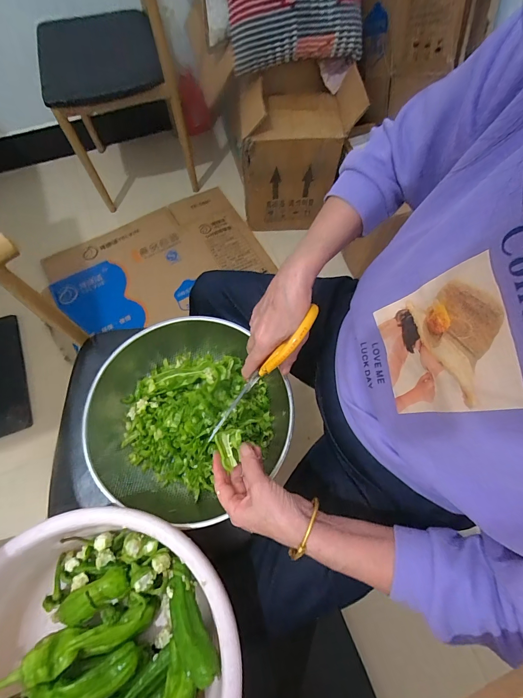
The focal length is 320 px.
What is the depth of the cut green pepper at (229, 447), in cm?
40.5
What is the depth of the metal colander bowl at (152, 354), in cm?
53.8
